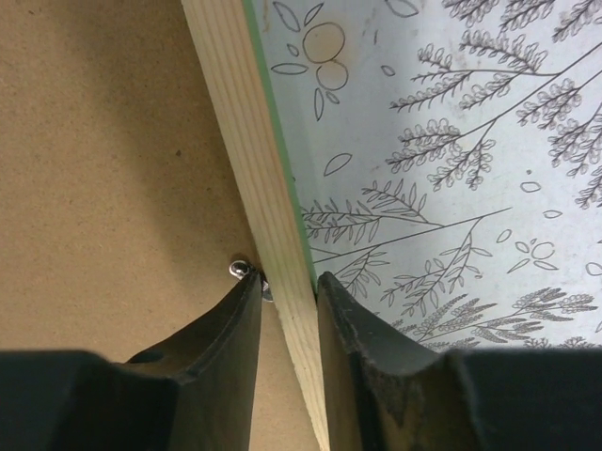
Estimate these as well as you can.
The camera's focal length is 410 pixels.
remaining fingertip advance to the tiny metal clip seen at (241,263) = 0.008 meters
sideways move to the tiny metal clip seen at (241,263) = 0.018 meters to the left
